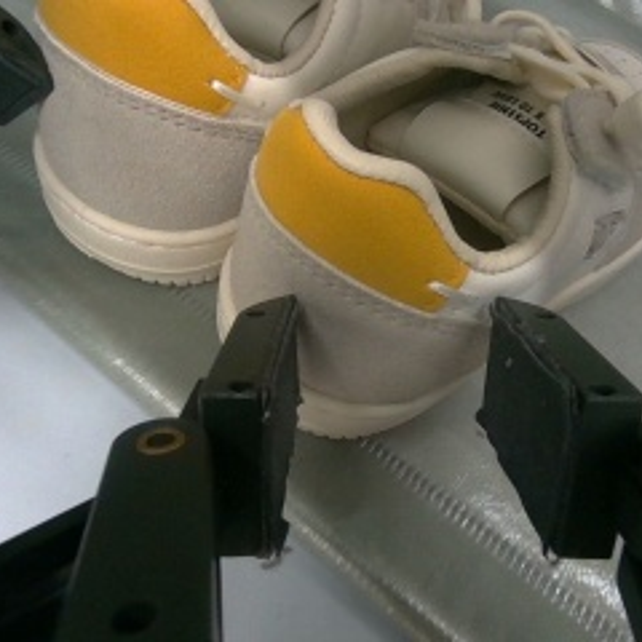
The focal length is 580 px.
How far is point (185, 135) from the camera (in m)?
0.116
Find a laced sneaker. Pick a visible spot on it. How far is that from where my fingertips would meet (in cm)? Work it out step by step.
Where the fingertips would meet: pixel (382, 354), depth ~ 11.2 cm
Laced sneaker: pixel (469, 177), depth ~ 10.1 cm
Ahead = object depth - fingertip depth = 10.1 - 11.2 = -1.1 cm
Right of the fingertips ~ 1.4 cm
Down from the fingertips ~ -3.1 cm
Total distance = sqrt(ahead**2 + right**2 + down**2) = sqrt((-1.1)**2 + 1.4**2 + (-3.1)**2) = 3.6 cm
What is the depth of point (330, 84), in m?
0.102
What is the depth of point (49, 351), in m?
0.137
